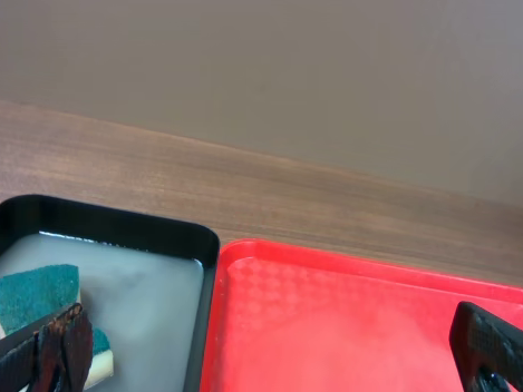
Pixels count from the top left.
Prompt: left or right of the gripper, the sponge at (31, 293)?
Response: My answer: left.

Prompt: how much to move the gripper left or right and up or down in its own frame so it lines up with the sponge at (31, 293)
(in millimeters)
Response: It's 162 millimeters left and 94 millimeters down.

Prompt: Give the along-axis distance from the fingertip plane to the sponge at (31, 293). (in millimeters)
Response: About 117 millimeters along the axis.

